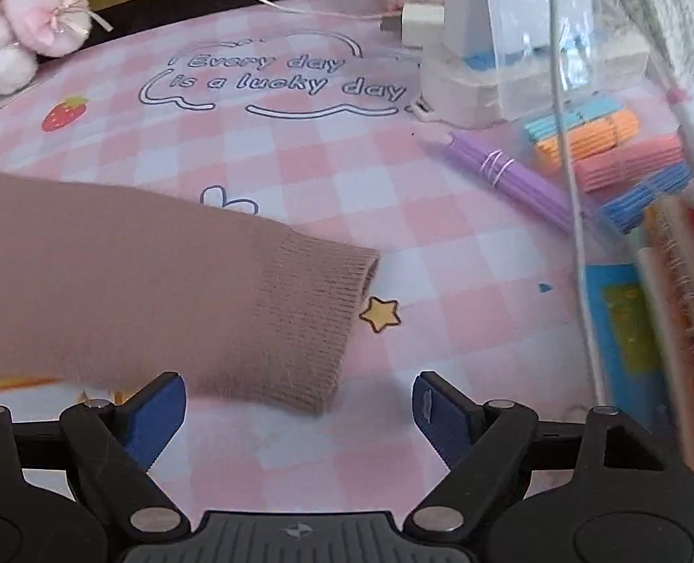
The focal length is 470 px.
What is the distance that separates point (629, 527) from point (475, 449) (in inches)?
1.24

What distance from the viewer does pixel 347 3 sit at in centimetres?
34.0

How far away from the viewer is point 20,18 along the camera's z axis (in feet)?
0.883

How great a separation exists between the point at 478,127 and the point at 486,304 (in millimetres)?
100

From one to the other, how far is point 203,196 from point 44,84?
0.764 feet

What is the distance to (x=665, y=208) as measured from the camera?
6.27 inches

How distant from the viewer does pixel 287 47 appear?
1.003 feet

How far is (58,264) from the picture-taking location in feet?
0.660

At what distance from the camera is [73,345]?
17.8 centimetres

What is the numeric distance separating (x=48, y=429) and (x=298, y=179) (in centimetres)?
17.6

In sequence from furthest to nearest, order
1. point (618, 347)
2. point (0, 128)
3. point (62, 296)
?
1. point (0, 128)
2. point (62, 296)
3. point (618, 347)

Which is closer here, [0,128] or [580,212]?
[580,212]

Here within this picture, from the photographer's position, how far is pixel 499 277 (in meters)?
0.193

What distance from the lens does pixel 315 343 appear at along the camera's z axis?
174mm

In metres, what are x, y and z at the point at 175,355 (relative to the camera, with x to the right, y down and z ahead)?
(-0.064, 0.028, 0.172)

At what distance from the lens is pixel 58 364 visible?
0.571ft

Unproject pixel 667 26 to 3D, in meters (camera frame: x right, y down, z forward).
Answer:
(0.404, -0.302, 0.430)

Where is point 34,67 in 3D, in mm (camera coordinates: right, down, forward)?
(-256, -179, 310)

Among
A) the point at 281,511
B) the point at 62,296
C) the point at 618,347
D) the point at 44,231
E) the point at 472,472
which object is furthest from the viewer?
the point at 44,231

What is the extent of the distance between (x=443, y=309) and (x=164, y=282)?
114 millimetres

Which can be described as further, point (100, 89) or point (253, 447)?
point (100, 89)

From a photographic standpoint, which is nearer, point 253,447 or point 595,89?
point 253,447

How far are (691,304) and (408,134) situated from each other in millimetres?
163
